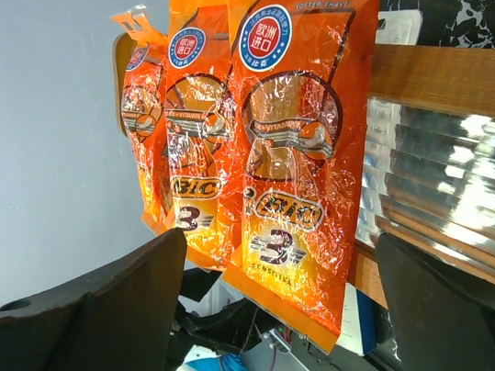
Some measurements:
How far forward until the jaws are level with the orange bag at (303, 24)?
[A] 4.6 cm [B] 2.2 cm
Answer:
[A]
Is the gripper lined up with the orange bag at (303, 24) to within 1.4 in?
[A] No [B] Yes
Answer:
[A]
